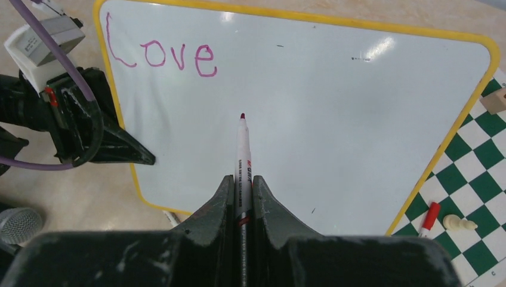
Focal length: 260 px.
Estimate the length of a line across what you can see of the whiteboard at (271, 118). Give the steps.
Physical size ≈ 35.3 cm
Opposite edges: (115, 99), (448, 140)
Size in pixels = √((448 − 115)² + (140 − 99)²) = 336 px
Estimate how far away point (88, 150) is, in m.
0.26
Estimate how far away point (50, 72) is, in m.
0.26
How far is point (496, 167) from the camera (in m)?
0.40
